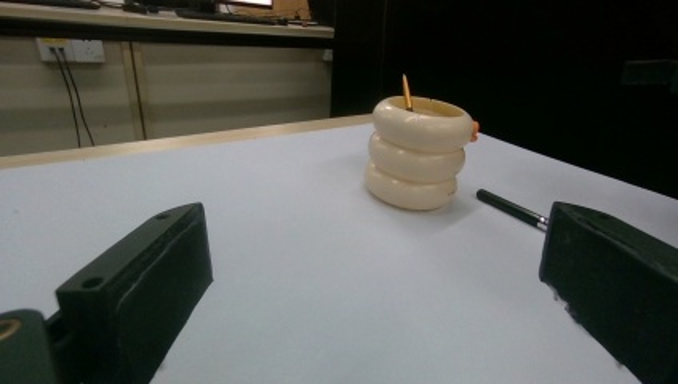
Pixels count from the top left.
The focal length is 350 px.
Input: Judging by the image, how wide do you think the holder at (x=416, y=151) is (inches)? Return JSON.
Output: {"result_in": 3.8}
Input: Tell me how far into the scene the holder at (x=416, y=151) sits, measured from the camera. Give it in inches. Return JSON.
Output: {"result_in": 13.1}
